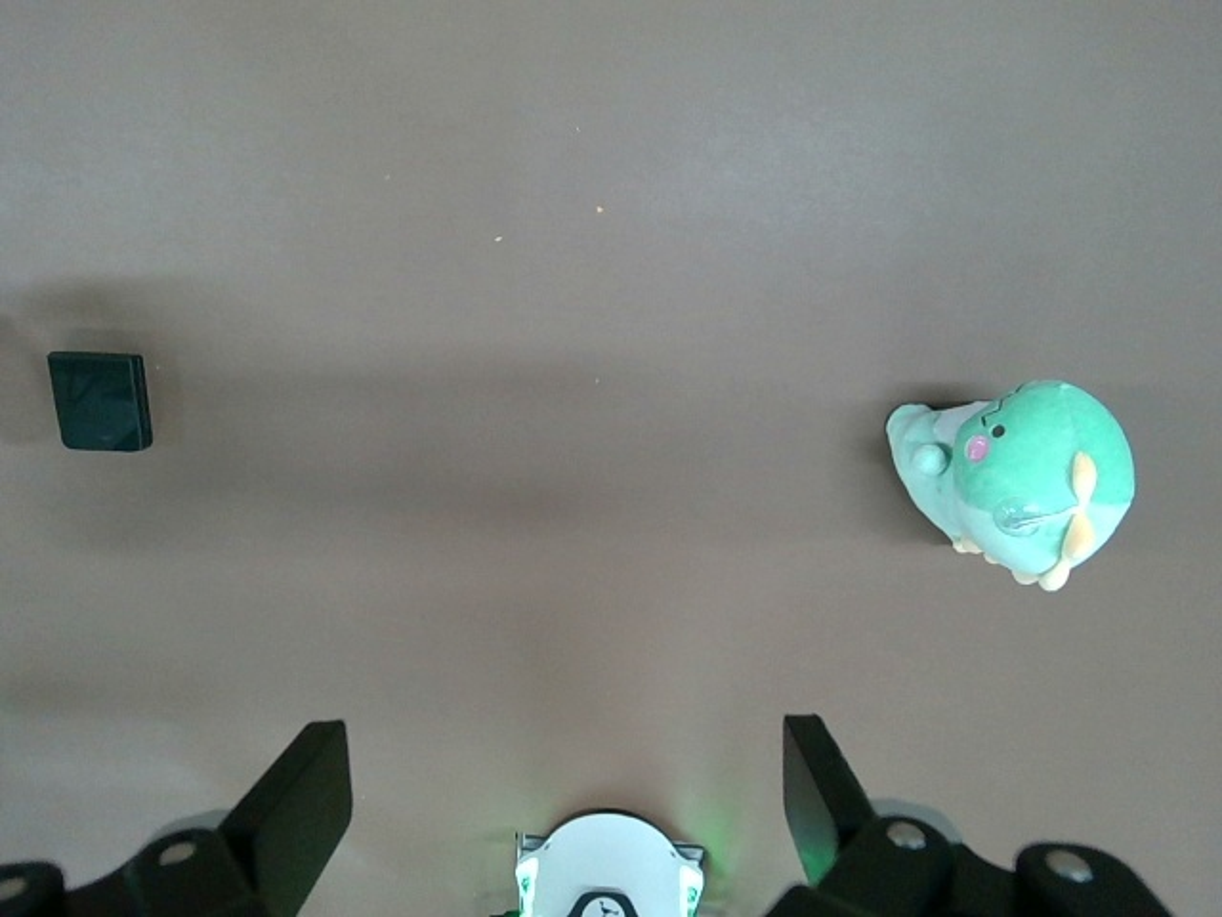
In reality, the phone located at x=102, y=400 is 7.9 cm wide.
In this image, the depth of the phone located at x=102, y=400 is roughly 62.3 cm.
